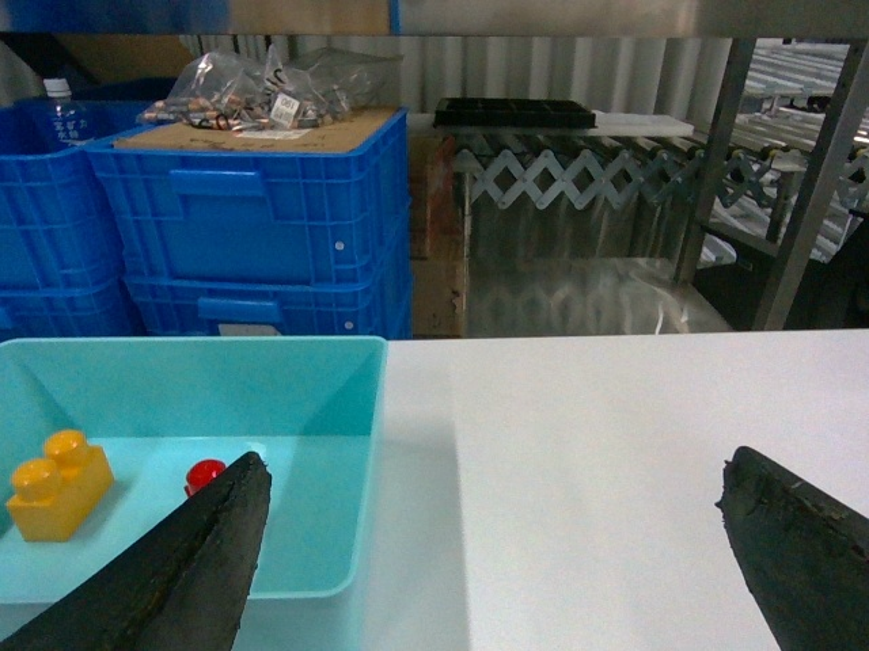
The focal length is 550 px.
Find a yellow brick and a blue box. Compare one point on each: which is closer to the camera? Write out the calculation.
Yellow brick: pixel (59, 487), depth ≈ 38.1 cm
Blue box: pixel (273, 217), depth ≈ 63.2 cm
Depths: 38.1 < 63.2
Closer to the camera: yellow brick
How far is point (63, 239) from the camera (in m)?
0.628
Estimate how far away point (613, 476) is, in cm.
47.2
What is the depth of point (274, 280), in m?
0.677
